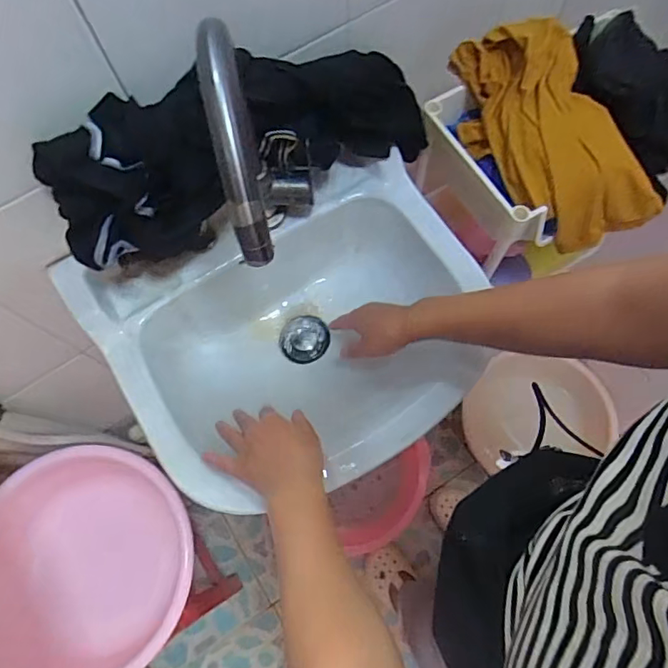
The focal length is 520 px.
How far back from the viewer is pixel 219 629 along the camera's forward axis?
1303mm

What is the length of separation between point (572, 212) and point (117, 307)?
0.59 m

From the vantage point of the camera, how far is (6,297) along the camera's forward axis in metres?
0.65

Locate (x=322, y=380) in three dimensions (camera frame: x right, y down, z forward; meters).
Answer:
(-0.016, 0.064, 0.713)

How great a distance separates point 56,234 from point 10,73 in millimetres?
189

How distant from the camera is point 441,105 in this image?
0.70 metres

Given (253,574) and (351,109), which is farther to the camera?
(253,574)

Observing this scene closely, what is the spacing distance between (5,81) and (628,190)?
695mm

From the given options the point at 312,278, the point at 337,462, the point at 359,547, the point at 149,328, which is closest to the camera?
the point at 337,462

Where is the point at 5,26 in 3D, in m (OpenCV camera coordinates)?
(-0.271, -0.254, 0.426)

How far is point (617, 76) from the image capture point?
2.286 feet

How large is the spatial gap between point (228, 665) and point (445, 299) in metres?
1.18

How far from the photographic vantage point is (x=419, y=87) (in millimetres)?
844

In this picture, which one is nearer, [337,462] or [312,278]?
[337,462]

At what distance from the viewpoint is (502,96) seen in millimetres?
680

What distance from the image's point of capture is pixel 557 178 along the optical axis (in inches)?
25.86

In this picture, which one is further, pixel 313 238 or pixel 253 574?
pixel 253 574

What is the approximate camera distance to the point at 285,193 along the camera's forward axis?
62.4 centimetres

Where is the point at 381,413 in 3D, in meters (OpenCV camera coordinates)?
(0.058, 0.097, 0.632)

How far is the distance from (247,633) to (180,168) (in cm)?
123.2

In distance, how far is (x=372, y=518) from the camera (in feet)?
4.33

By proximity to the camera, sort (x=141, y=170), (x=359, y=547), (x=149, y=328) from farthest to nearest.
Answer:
(x=359, y=547), (x=149, y=328), (x=141, y=170)

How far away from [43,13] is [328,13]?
0.29 meters
